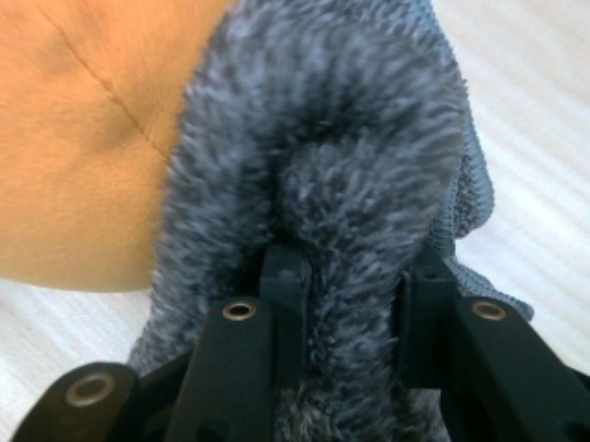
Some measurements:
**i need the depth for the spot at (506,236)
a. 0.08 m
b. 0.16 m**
b

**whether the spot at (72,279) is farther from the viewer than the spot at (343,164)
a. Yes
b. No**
a

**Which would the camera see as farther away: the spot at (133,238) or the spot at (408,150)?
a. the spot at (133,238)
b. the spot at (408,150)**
a

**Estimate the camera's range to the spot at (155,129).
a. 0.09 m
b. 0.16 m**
a

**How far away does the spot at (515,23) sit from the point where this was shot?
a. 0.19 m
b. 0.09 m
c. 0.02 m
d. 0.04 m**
a

